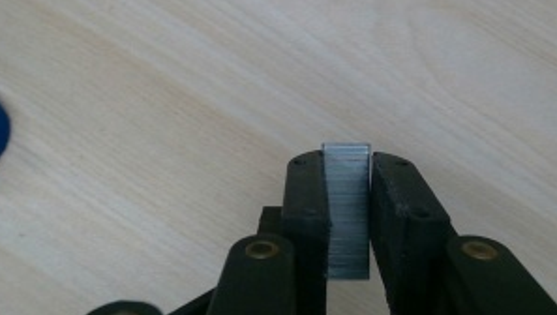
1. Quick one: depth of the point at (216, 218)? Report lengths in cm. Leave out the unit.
14.6
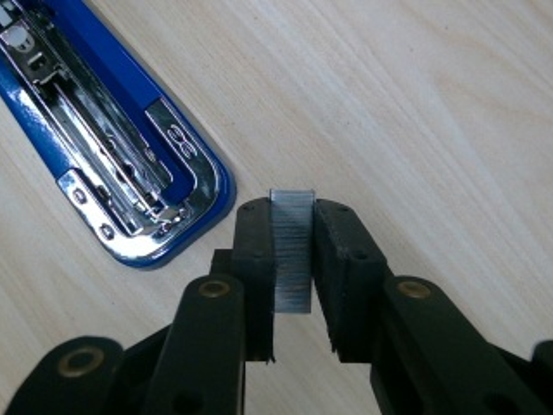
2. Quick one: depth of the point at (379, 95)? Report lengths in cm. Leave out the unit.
16.0
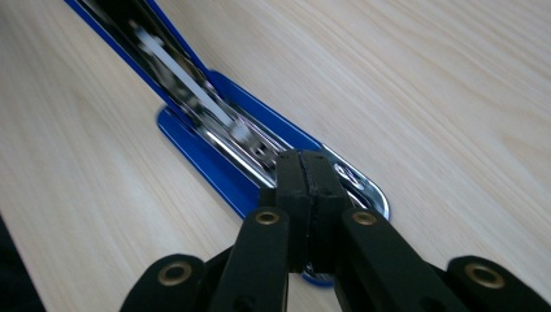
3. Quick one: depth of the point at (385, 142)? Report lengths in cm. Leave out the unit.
15.9
